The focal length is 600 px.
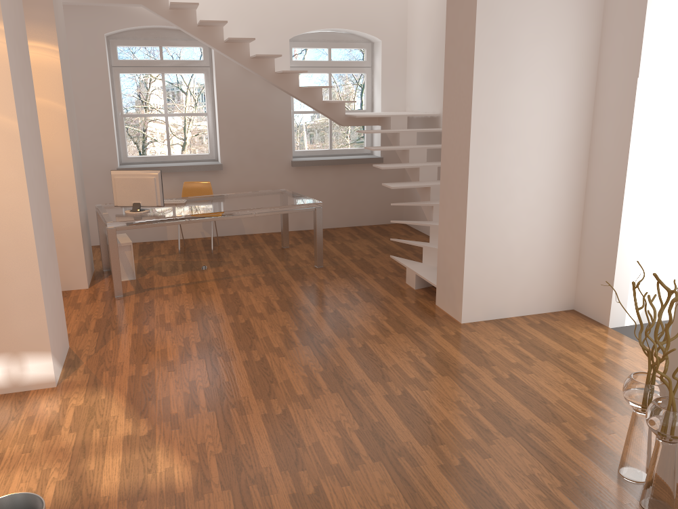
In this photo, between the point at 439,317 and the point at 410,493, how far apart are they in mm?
2444

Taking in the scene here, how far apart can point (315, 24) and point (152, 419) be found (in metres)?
6.01

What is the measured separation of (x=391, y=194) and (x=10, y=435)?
20.8 feet

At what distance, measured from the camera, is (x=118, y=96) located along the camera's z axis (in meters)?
7.82

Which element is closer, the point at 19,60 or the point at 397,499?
the point at 397,499

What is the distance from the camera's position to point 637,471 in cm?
300

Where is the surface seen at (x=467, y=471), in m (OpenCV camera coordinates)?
(0.67, 1.13, 3.12)

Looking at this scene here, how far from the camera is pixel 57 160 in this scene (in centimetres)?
575

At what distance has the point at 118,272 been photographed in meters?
5.77

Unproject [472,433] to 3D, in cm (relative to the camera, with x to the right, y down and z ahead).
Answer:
(77, 103, 347)

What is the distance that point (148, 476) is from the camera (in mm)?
3100

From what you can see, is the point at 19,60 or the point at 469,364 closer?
the point at 19,60

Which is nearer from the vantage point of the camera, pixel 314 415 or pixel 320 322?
pixel 314 415

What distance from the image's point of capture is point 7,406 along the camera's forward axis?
3.80 m

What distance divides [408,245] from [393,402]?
4122 mm

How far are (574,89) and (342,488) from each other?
3.65 meters

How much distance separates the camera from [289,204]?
6.48 metres

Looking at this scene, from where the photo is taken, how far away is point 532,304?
528cm

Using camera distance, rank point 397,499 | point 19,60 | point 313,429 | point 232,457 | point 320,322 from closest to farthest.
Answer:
point 397,499 → point 232,457 → point 313,429 → point 19,60 → point 320,322

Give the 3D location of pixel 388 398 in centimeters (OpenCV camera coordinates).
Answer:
(32, 93, 387)

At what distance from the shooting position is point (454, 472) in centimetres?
311

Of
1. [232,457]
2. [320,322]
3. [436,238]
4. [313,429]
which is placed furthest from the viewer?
[436,238]

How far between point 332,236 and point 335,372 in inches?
164
